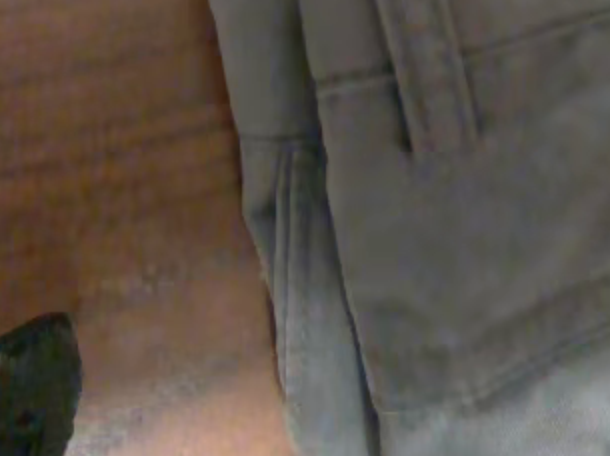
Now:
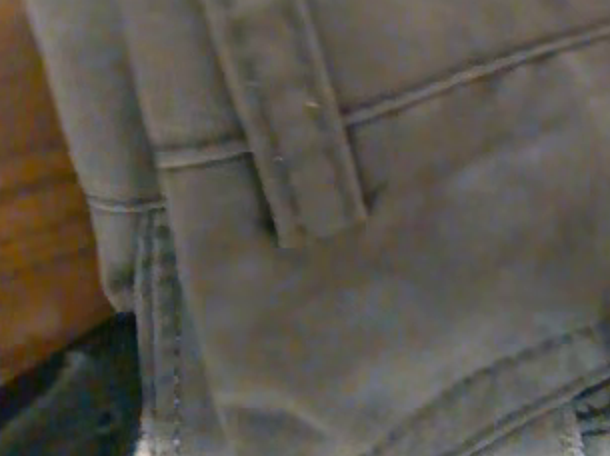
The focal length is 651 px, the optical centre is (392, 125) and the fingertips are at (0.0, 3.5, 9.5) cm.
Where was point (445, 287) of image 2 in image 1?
[539, 204]
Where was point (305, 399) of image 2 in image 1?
[421, 293]
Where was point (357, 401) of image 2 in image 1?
[463, 298]
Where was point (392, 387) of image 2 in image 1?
[493, 289]
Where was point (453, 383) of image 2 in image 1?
[545, 293]
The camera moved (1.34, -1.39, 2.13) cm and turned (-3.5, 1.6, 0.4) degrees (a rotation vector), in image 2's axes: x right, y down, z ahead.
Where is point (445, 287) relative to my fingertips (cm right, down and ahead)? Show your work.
In image 1: (539, 204)
Lens distortion: small
With the camera's turn undone = (539, 204) rotated by (3.5, -1.6, -0.4) degrees = (520, 163)
Disparity in y = 163 - 287 = -124 px
Pixels from centre = 163 - 125 = 38 px
Depth = (focal length * move down - pixels from centre * move ahead) / disparity = (651 * (-1.39) - 38 * 2.13) / (-124) = (-904.89 - 80.94) / (-124) = -985.83 / (-124) = 8.0 cm
Right of the camera = (x - centre x) * depth / focal length = (445 - 392) * 8.0 / 651 = 0.7 cm
Down from the camera = (y - centre y) * depth / focal length = (287 - 125) * 8.0 / 651 = 2.0 cm
From the fingertips = (right, down, depth) - fingertips = (0.7, 2.0, 8.0) - (0.0, 3.5, 9.5) = (0.7, -1.5, -1.5) cm
Between the fingers? no
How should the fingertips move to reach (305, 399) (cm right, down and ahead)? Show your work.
In image 1: (421, 293)
Lens distortion: small
With the camera's turn undone = (421, 293) rotated by (3.5, -1.6, -0.4) degrees = (404, 251)
Disparity in y = 251 - 399 = -148 px
Pixels from centre = 251 - 125 = 126 px
Depth = (focal length * move down - pixels from centre * move ahead) / disparity = (651 * (-1.39) - 126 * 2.13) / (-148) = (-904.89 - 268.38) / (-148) = -1173.27 / (-148) = 7.9 cm
Right of the camera = (x - centre x) * depth / focal length = (305 - 392) * 7.9 / 651 = -1.1 cm
Down from the camera = (y - centre y) * depth / focal length = (399 - 125) * 7.9 / 651 = 3.3 cm
From the fingertips = (right, down, depth) - fingertips = (-1.1, 3.3, 7.9) - (0.0, 3.5, 9.5) = (-1.1, -0.2, -1.6) cm
Between the fingers? yes
